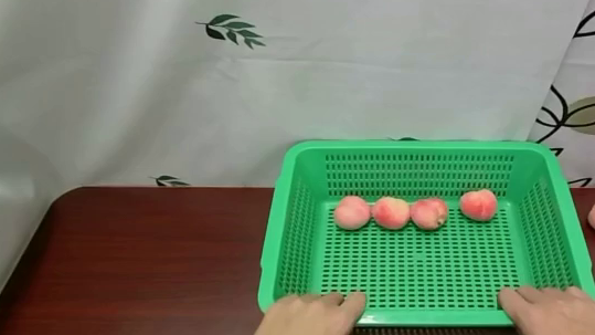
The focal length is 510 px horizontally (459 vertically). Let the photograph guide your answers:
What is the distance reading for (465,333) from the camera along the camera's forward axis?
564 millimetres

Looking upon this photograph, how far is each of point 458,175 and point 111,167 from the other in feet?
1.545

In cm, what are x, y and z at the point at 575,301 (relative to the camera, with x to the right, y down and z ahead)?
(26.3, 14.2, 44.4)

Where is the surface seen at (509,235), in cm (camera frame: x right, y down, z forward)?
(28.2, 10.2, 64.0)

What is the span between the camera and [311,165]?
0.673m

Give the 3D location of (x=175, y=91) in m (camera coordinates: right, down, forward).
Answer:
(-0.137, -0.097, 0.625)

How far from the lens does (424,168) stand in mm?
666

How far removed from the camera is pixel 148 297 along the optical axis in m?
0.662

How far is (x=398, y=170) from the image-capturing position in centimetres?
67.0

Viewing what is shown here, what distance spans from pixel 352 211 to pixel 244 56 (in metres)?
0.251

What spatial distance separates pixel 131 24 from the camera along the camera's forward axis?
21.17 inches

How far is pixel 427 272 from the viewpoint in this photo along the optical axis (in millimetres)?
628

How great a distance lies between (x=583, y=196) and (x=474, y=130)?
208mm

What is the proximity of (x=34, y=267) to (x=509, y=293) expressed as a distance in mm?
579

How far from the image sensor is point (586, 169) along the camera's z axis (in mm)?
650

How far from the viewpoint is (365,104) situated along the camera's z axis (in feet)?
2.022
